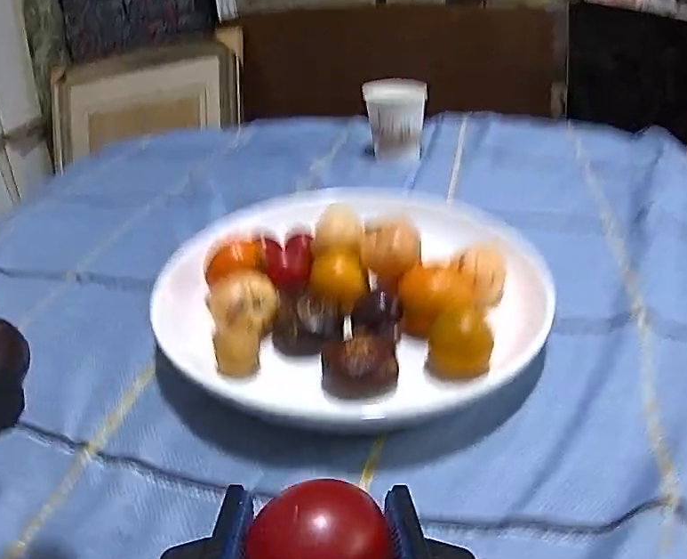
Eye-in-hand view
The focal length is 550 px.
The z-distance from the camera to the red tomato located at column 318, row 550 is 10 centimeters.
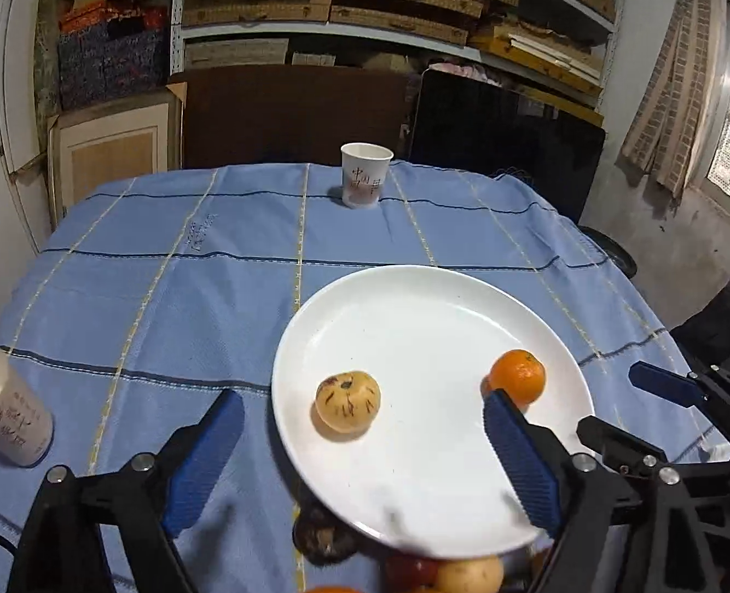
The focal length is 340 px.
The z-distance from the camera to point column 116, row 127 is 87 centimeters.
